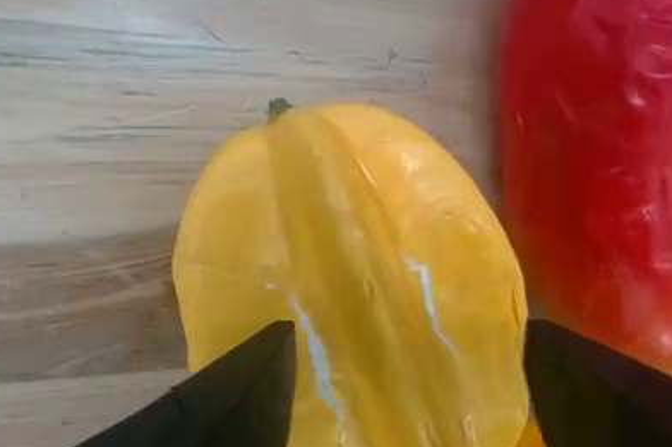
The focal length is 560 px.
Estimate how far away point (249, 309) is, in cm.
10.8
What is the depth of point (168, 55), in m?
0.14
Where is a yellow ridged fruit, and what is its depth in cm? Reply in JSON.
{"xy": [364, 292], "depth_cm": 10.5}
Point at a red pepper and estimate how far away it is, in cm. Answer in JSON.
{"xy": [621, 137], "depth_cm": 13.0}
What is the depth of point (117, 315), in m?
0.14
